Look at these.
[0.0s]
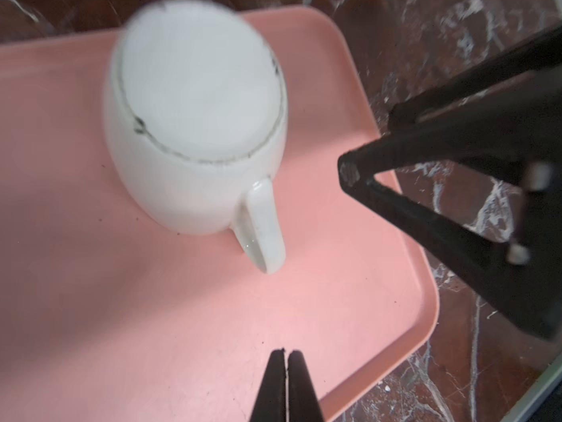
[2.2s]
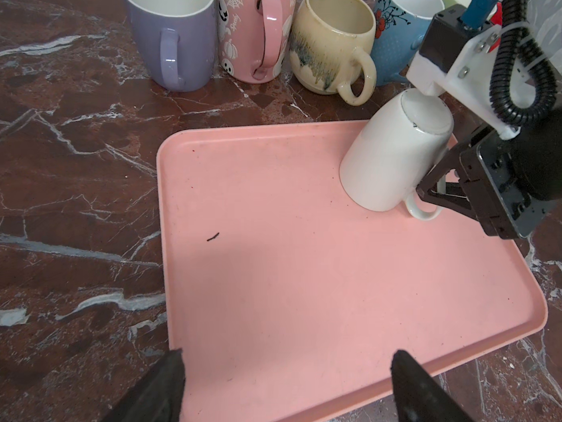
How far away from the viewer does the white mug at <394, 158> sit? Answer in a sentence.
The white mug at <394, 158> lies at roughly 24.3 cm from the camera.
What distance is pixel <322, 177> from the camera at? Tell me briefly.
Pixel <322, 177> lies at roughly 31.0 cm from the camera.
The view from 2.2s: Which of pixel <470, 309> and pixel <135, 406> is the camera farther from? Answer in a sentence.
Of pixel <470, 309> and pixel <135, 406>, the camera is farther from pixel <470, 309>.
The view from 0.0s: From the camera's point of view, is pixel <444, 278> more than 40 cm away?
no
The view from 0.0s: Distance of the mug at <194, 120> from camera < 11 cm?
yes
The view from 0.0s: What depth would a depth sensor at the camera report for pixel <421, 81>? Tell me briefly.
The camera sees pixel <421, 81> at a depth of 26.4 cm.
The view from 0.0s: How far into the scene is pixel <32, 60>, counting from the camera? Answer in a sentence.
By my estimate, pixel <32, 60> is 15.9 cm from the camera.
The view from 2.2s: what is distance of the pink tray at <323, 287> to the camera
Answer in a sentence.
The pink tray at <323, 287> lies at roughly 25.5 cm from the camera.
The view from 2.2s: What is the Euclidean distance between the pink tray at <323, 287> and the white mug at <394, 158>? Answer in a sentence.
The segment joining the pink tray at <323, 287> and the white mug at <394, 158> has a length of 13.0 cm.
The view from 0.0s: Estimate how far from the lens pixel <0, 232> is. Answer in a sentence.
By my estimate, pixel <0, 232> is 14.8 cm from the camera.
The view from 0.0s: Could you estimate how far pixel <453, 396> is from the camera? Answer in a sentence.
From where the picture was taken, pixel <453, 396> is about 23.2 cm away.
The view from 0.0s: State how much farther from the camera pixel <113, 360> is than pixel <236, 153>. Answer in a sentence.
The depth of pixel <113, 360> exceeds that of pixel <236, 153> by 6.9 cm.
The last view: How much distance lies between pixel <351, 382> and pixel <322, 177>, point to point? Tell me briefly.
Straight-line distance, pixel <351, 382> to pixel <322, 177>: 19.2 cm.
